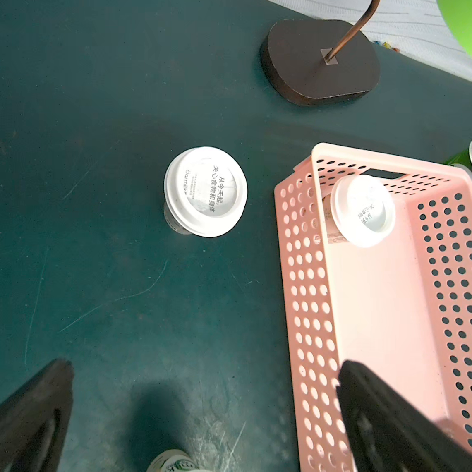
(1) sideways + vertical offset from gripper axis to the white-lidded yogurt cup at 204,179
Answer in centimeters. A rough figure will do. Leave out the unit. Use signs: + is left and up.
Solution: (0, 1)
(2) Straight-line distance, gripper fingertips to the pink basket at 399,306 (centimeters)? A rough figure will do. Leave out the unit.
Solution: 38
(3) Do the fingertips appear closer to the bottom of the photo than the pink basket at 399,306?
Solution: yes
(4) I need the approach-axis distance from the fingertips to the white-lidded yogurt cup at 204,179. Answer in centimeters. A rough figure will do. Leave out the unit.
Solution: 16
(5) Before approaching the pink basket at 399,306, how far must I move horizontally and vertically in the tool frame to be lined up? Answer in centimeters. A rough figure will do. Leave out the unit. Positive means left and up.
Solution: (-26, -17)
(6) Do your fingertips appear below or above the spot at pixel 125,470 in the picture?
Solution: above
